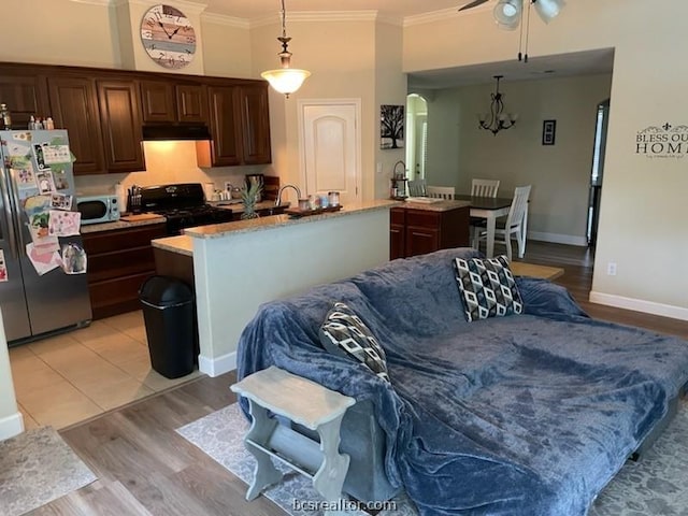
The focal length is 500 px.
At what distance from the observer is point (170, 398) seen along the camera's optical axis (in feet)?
10.9

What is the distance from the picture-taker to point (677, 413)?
120 inches

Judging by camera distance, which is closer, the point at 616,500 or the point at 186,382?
the point at 616,500

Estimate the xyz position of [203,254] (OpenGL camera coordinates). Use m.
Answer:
(-0.94, 0.03, -3.36)

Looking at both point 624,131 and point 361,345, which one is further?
point 624,131

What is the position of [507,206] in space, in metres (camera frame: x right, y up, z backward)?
(2.15, 0.67, -6.59)

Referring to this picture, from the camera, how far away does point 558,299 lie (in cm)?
350

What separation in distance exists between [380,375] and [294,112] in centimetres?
441

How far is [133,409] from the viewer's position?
3.20 m

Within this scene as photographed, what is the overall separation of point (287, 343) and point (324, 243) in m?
1.75

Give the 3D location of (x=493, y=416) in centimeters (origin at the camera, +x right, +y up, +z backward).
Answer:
(68, -72, -229)

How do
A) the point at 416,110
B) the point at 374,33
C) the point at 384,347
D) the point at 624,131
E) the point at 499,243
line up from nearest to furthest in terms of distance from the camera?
the point at 384,347
the point at 624,131
the point at 374,33
the point at 499,243
the point at 416,110

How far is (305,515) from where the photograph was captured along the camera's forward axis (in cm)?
226

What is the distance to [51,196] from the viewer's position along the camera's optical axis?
4.05m

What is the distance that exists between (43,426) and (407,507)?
7.25 feet

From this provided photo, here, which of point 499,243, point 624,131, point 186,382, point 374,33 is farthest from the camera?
point 499,243

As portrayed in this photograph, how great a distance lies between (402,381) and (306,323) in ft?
1.86

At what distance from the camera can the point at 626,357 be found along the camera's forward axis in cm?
277

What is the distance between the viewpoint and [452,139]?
907 centimetres

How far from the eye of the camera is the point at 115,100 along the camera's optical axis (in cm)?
485

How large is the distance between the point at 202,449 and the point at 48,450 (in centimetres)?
85

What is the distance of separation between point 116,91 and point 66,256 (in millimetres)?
1714

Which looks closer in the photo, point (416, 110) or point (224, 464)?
point (224, 464)
